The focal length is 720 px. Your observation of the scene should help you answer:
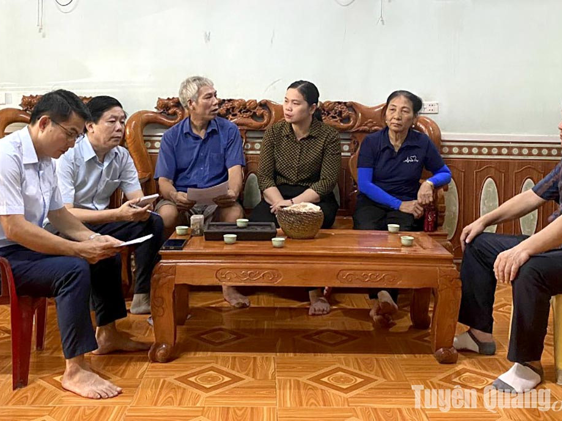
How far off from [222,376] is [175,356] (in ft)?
1.04

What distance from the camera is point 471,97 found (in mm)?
4506

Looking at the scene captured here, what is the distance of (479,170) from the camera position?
456 cm

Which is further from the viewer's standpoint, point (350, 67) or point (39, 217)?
point (350, 67)

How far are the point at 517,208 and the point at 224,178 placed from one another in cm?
166

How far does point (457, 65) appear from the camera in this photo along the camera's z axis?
4472mm

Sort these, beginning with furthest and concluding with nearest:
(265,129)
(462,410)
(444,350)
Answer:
1. (265,129)
2. (444,350)
3. (462,410)

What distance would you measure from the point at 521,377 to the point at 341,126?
2.09m

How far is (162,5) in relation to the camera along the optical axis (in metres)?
4.42

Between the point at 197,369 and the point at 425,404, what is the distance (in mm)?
914

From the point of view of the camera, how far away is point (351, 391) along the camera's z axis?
2.67 m

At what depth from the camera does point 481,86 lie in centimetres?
450

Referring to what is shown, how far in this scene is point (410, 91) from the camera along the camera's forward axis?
14.7 feet

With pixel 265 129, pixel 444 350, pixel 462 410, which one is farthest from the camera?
pixel 265 129

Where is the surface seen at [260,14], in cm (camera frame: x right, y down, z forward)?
(-13, -121, 443)

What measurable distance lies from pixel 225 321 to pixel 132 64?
1.83m

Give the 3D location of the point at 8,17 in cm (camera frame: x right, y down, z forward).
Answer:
(-167, -119, 443)

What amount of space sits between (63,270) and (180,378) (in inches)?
24.2

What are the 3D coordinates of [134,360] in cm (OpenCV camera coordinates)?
(-61, 62, 299)

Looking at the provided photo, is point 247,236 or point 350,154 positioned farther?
point 350,154

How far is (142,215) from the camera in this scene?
10.9 ft

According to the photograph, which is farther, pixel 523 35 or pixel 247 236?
pixel 523 35

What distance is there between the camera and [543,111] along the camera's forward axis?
452cm
